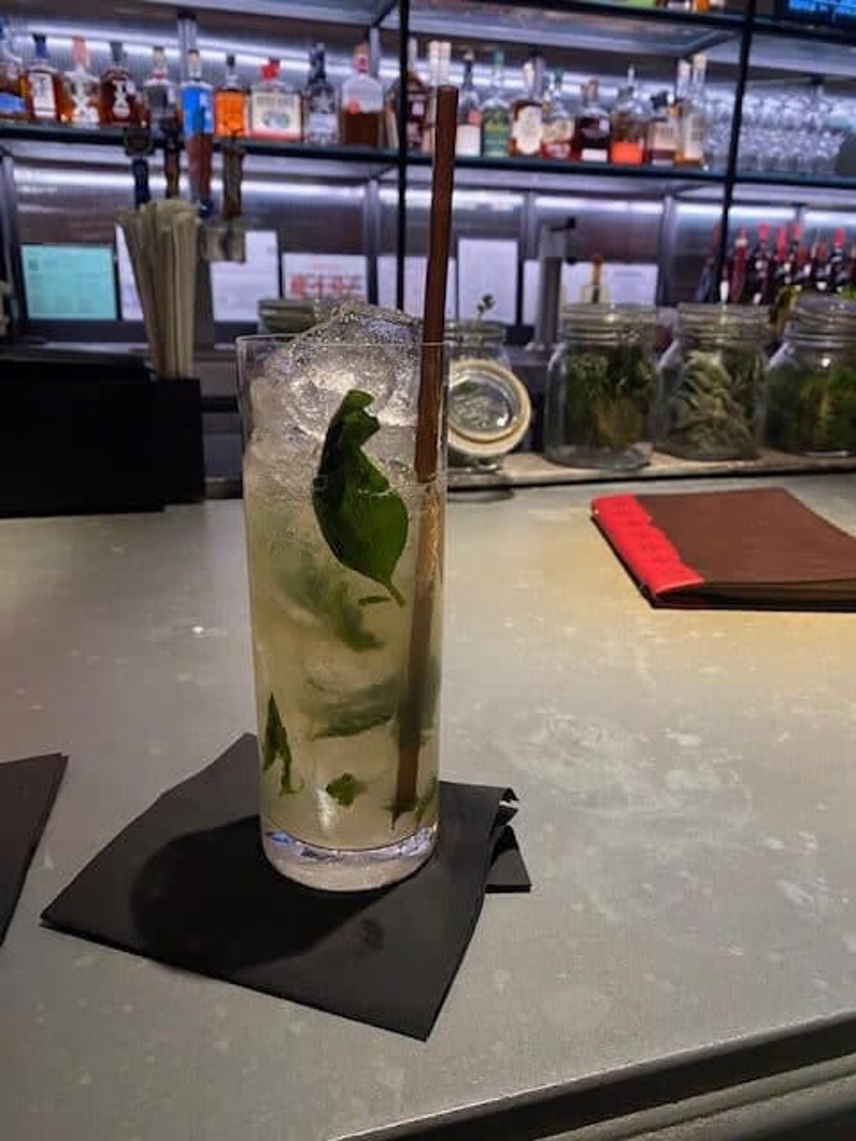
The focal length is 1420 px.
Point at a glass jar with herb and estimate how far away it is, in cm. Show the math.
Position in the image: (601, 387)
Edges: (591, 466), (612, 305)
Size in the image = √((612 − 591)² + (466 − 305)²) = 162 px
True size ≈ 16.0 cm
Distance = focal length × true size ÷ size in the image = 1420 × 16.0 ÷ 162 = 140.2 cm
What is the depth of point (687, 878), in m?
0.724
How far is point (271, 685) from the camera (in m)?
0.716
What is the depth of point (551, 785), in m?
0.790
